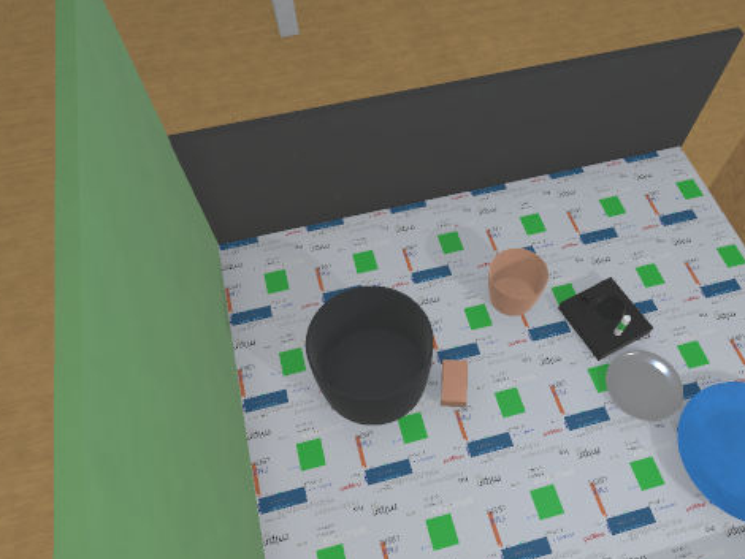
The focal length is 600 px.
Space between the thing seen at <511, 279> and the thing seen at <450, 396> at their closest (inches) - 5.0 in
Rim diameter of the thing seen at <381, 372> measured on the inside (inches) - 7.6 in
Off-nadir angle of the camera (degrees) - 32 deg
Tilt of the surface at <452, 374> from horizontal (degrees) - 0 deg
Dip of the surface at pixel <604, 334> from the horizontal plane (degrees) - 0 deg
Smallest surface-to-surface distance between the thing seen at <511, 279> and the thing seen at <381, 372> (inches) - 6.0 in
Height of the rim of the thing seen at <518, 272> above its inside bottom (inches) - 3.1 in
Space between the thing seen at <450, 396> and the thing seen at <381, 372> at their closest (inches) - 0.9 in
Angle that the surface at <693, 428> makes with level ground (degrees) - 28 deg
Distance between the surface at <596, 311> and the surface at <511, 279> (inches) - 6.7 in
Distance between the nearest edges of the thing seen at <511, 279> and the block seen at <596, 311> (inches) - 1.6 in
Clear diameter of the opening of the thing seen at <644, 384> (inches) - 5.1 in
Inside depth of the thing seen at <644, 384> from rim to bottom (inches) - 0.3 in
